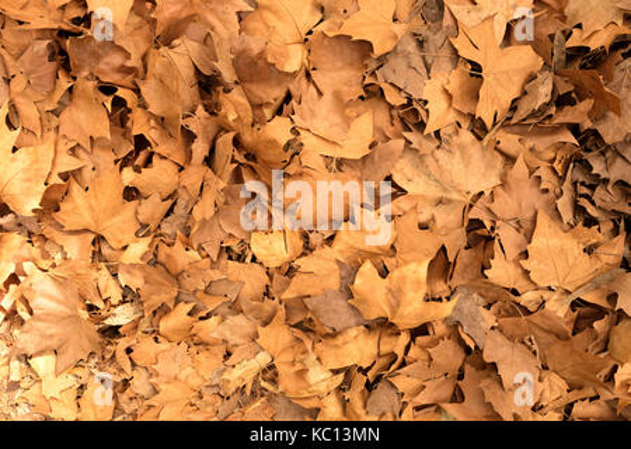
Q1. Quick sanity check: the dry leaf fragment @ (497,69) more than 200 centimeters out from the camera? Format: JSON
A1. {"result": false}

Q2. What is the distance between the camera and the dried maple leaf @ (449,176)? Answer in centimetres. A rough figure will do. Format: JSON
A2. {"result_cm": 114}

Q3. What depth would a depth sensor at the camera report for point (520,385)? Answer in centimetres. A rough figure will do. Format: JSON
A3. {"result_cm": 113}

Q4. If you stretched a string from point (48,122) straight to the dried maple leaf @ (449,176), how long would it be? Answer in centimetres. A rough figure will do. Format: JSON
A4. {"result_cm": 61}

